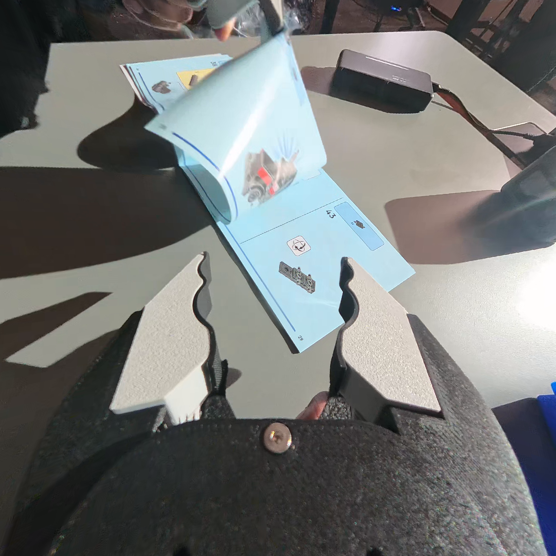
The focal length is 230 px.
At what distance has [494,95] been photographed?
0.367 m

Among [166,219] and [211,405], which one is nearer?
[211,405]

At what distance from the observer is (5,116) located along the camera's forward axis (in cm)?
19.8

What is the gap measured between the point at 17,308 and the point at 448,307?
309 millimetres

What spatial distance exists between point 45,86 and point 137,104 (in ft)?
0.293

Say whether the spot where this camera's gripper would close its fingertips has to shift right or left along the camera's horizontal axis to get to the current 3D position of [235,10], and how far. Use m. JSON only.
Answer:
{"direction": "left", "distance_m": 0.029}

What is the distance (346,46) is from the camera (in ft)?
1.212

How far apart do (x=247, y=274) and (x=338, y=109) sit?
25.6 cm

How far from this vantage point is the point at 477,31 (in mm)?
2223

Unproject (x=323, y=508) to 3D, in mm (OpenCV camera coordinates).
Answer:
(8, 41, 41)

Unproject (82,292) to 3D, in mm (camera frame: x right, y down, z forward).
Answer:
(-132, 10, 158)

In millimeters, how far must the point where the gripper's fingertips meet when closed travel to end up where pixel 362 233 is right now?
101

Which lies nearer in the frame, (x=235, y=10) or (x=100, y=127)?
(x=235, y=10)

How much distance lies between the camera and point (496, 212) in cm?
24.9

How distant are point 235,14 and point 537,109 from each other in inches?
19.16

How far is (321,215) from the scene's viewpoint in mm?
214

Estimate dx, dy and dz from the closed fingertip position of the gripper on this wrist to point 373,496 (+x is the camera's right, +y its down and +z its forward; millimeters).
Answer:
(19, 55, -110)

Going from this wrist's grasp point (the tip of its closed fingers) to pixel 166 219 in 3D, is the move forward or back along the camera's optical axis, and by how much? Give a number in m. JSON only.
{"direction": "forward", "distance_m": 0.038}

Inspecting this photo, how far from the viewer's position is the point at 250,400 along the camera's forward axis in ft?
0.472

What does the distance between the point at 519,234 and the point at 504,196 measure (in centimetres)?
5.0

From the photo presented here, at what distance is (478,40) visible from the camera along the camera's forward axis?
7.197 feet

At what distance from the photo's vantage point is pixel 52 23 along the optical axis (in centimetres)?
18.7

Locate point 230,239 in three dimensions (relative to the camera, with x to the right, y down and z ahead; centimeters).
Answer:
(-3.9, -3.1, 19.0)

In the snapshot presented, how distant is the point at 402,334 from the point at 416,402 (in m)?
0.025

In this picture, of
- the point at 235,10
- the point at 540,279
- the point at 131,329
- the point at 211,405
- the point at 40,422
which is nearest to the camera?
the point at 211,405

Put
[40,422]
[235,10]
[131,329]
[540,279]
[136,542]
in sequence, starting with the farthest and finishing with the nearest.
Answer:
1. [540,279]
2. [235,10]
3. [40,422]
4. [131,329]
5. [136,542]

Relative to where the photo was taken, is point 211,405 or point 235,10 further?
point 235,10
